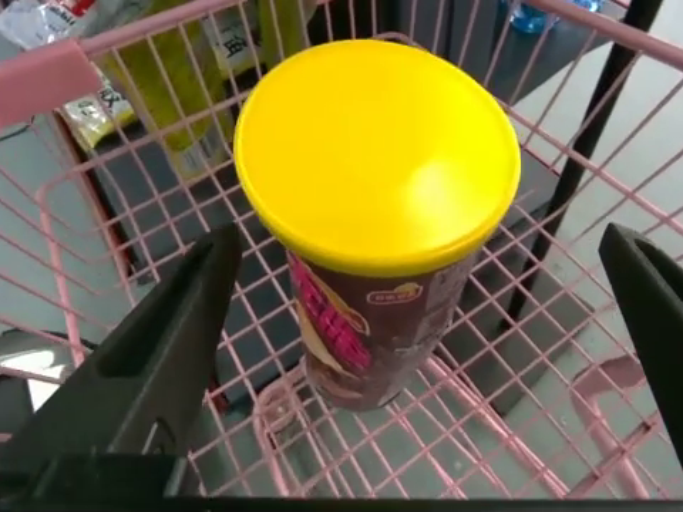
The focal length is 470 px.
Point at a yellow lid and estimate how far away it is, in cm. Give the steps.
Position in the image: (376, 142)
Edges: (249, 96), (498, 221)
Span in pixels = sqrt((498 - 249)^2 + (221 - 96)^2) = 279 px
Real span ≈ 7.5 cm
Distance from the camera = focal length * real span / span in pixels = 470 * 7.5 / 279 = 12.6 cm
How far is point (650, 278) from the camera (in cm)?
9.9
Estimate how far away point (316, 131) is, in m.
0.122
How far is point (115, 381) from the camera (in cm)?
7.6
